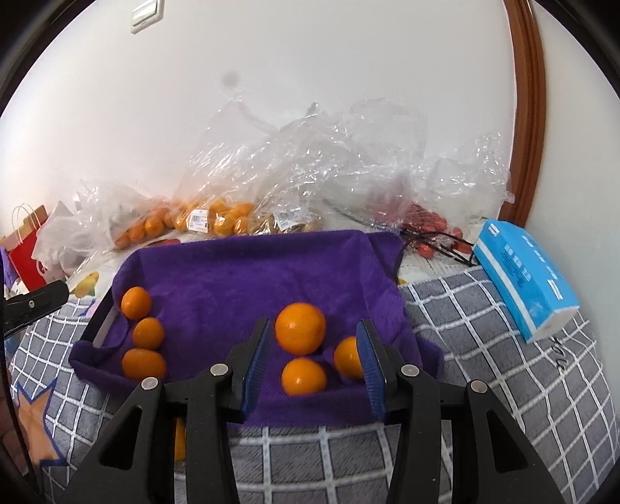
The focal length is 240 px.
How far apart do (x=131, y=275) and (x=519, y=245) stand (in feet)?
1.60

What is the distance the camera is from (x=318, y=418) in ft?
0.45

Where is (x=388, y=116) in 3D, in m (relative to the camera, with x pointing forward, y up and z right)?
(0.192, 0.144, 0.072)

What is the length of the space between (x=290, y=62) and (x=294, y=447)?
49.9 centimetres

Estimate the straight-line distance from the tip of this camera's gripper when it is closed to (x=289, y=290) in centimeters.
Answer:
13.1

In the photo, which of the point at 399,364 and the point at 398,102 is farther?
the point at 398,102

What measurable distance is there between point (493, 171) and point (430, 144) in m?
0.13

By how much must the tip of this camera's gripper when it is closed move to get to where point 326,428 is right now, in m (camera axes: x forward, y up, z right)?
(0.015, -0.083, 0.008)

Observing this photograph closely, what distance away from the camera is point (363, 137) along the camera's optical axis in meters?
0.20

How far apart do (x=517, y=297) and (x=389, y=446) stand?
20.0 centimetres

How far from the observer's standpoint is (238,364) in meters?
0.08

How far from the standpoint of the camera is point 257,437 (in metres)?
0.14

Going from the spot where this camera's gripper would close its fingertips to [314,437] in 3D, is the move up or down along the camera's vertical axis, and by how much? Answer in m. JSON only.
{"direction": "down", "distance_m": 0.087}

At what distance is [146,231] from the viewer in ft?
1.23

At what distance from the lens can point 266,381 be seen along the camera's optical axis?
0.569ft

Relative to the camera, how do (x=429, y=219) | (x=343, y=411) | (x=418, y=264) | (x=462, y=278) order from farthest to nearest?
(x=429, y=219) > (x=418, y=264) > (x=462, y=278) > (x=343, y=411)

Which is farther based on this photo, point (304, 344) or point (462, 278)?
point (462, 278)

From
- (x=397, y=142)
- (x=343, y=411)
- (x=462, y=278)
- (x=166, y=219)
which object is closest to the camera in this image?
(x=343, y=411)

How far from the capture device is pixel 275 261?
29.7cm

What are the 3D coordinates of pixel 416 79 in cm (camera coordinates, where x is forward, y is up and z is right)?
(30.0, 32.8, 18.1)

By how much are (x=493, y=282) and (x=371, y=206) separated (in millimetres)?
189

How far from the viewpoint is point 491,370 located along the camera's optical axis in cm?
15.5

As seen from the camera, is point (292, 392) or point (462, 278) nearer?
point (292, 392)

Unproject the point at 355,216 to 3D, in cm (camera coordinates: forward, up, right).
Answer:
(32.4, 6.6, 5.8)

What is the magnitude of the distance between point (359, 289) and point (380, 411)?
18.9cm

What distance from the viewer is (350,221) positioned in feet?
1.08

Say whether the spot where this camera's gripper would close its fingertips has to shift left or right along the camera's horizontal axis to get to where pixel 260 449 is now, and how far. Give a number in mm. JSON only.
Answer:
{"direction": "left", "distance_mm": 40}
